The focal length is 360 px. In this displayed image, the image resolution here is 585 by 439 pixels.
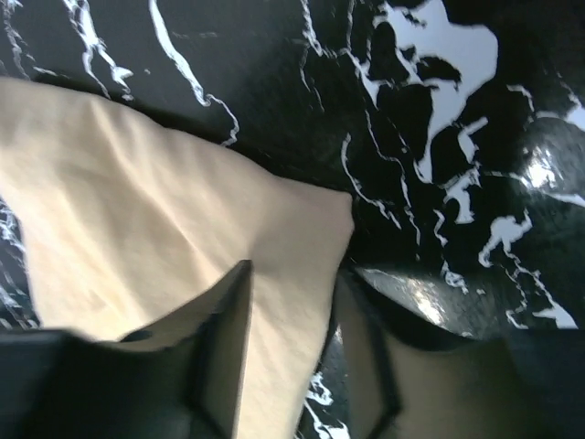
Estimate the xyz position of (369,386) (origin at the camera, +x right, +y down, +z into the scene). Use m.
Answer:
(0.016, 0.035, 0.077)

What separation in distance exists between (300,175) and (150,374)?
0.112 meters

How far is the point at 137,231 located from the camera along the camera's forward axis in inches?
6.83

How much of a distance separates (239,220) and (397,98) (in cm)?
7.6

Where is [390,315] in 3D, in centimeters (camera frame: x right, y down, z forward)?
(2.4, 2.3, 9.0)

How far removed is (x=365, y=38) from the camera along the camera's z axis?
4.67 inches

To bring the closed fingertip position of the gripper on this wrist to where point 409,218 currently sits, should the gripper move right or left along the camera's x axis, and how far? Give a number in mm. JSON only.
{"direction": "right", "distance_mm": 45}

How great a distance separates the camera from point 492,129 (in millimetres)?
112

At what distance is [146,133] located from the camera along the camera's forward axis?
0.162 m

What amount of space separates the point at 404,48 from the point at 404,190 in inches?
1.88

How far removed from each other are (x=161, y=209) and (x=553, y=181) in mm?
155

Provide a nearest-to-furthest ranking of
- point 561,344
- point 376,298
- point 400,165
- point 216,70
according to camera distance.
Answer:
point 561,344
point 376,298
point 400,165
point 216,70

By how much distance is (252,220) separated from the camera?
14.6cm

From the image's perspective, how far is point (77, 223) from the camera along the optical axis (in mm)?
174

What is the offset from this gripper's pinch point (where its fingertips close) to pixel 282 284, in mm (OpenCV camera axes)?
(-4, 6, 1)

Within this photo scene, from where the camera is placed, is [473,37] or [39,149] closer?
[473,37]

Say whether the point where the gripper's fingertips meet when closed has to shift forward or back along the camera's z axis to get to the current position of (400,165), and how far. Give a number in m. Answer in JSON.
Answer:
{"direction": "back", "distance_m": 0.020}

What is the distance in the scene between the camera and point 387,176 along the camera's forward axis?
13.3cm

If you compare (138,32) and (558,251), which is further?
(138,32)

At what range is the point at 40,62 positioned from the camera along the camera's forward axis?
19.9cm

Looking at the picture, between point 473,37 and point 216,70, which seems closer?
point 473,37

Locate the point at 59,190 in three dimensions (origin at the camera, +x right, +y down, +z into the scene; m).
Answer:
(-0.114, -0.016, 0.171)

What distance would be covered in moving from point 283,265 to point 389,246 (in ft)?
0.143

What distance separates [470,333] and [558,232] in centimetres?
5.1

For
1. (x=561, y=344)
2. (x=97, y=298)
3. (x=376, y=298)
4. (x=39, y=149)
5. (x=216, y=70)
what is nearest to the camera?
(x=561, y=344)

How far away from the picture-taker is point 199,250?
0.162m

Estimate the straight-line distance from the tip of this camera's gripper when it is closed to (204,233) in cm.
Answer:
4.2
